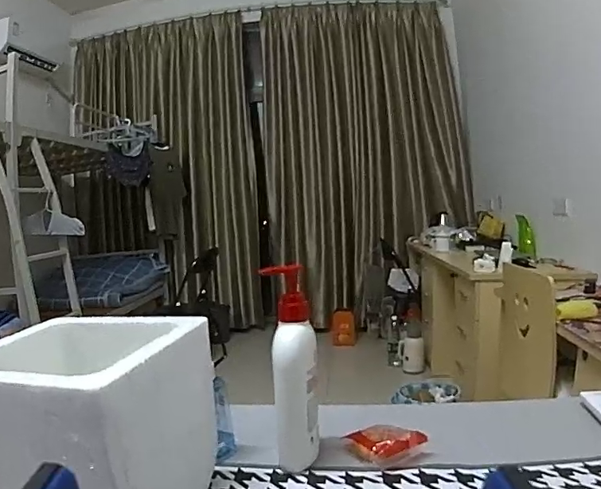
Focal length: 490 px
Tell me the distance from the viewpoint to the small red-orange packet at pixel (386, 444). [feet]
1.5 feet
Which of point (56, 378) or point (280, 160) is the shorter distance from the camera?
point (56, 378)
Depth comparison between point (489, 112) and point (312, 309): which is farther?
point (312, 309)
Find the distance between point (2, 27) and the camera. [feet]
9.3 feet
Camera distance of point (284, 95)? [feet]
12.7 feet
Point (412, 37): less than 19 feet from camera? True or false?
true
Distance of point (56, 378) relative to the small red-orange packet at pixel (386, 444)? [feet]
1.0 feet
